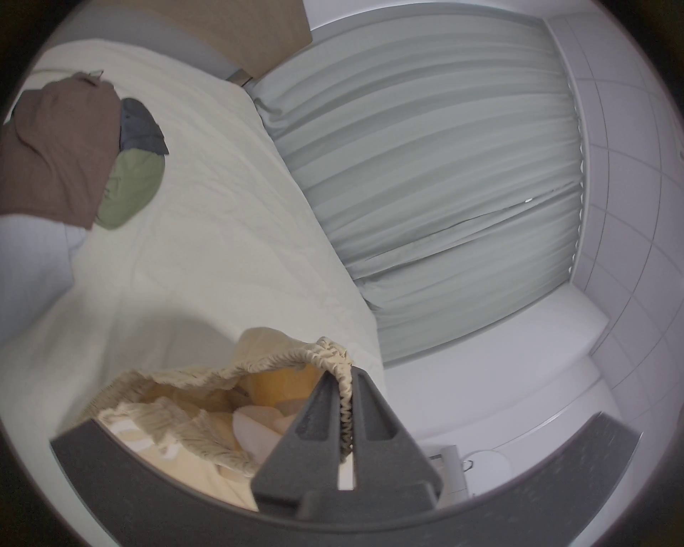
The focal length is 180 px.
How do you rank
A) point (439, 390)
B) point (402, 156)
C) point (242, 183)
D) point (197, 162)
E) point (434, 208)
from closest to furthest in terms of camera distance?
point (197, 162) < point (242, 183) < point (402, 156) < point (434, 208) < point (439, 390)

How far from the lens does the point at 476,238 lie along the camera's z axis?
3.883ft

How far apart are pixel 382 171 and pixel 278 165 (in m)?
0.597

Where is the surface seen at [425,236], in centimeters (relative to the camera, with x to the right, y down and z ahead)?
(59.0, -26.4, 122.8)

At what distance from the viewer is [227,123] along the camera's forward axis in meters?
0.475

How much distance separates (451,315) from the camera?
62.16 inches

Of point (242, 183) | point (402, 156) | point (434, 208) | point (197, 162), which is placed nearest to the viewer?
point (197, 162)

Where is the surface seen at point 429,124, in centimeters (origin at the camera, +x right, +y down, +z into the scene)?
(51.0, -86.5, 82.5)

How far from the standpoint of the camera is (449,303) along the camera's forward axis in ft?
4.948

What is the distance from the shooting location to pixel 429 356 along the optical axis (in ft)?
5.969

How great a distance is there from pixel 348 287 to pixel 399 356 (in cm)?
121.8

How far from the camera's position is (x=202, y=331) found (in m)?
0.240

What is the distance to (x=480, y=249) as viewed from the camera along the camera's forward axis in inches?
48.38

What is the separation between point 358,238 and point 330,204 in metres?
0.308

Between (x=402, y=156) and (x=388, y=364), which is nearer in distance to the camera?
(x=402, y=156)

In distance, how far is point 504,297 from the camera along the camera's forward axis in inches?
57.83

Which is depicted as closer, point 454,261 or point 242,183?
point 242,183

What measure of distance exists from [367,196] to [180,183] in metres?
1.003

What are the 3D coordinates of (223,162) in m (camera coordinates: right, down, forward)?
(-0.335, -0.316, 0.416)

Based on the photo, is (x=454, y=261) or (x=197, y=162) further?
(x=454, y=261)

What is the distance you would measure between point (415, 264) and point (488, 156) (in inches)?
36.59

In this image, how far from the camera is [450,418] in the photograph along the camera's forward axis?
54.83 inches

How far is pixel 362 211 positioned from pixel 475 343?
1828 millimetres
